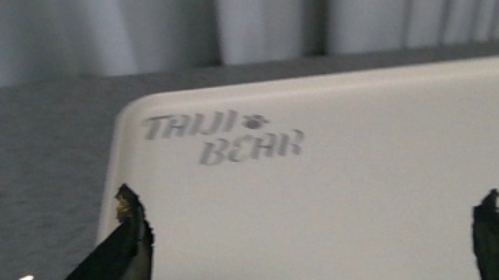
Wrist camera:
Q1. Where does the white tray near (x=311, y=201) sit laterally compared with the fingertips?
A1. right: 32 mm

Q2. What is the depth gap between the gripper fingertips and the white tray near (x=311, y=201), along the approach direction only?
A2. 227 mm

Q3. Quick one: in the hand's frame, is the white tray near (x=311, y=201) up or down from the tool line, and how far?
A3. down: 181 mm

